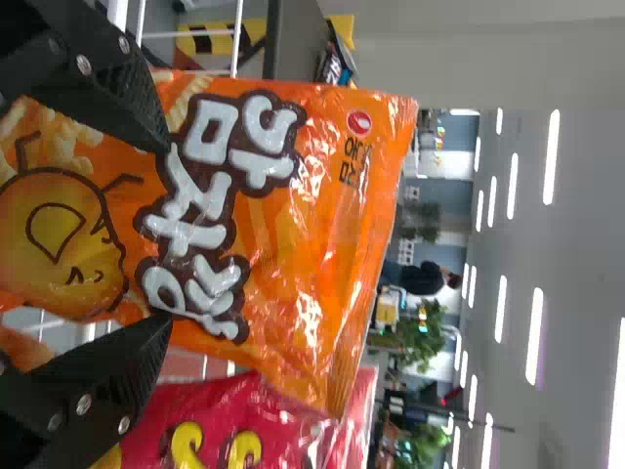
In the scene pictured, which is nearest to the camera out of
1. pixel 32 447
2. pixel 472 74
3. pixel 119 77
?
pixel 32 447

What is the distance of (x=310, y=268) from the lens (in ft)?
0.59

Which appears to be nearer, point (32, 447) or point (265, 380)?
point (32, 447)

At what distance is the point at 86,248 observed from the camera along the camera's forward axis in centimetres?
17.6

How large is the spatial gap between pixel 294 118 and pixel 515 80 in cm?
177.7

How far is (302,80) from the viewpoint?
1.14m

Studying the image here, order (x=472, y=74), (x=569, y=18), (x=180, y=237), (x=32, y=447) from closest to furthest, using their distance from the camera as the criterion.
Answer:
(x=32, y=447)
(x=180, y=237)
(x=569, y=18)
(x=472, y=74)

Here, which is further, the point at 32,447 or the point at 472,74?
the point at 472,74

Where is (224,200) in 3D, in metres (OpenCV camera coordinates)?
(-0.043, -0.015, 0.178)

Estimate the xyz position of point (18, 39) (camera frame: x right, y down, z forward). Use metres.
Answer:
(-0.074, -0.048, 0.095)

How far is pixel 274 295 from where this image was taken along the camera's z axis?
0.18m

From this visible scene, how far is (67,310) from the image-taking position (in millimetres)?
187

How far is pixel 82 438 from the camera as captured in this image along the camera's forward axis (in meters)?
0.10

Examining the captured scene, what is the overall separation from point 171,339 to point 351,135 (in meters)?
0.13

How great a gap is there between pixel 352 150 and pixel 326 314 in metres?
0.08

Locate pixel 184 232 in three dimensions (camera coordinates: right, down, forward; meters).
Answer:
(-0.061, 0.000, 0.176)

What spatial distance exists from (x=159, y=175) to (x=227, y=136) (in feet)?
0.12

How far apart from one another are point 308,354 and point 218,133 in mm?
111

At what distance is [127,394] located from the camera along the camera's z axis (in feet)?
0.40

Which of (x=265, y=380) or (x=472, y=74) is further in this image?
(x=472, y=74)

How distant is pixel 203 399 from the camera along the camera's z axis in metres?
0.18

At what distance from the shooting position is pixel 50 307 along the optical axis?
187 mm

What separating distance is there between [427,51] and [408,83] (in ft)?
0.95
